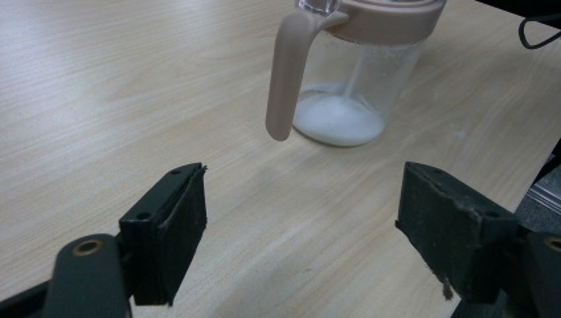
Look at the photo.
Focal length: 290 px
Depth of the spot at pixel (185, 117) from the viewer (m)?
0.207

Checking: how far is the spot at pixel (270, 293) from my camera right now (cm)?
13.3

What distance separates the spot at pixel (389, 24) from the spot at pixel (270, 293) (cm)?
13.6

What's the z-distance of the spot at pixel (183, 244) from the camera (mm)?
79

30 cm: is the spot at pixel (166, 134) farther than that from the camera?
No

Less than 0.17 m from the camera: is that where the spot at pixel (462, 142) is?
No

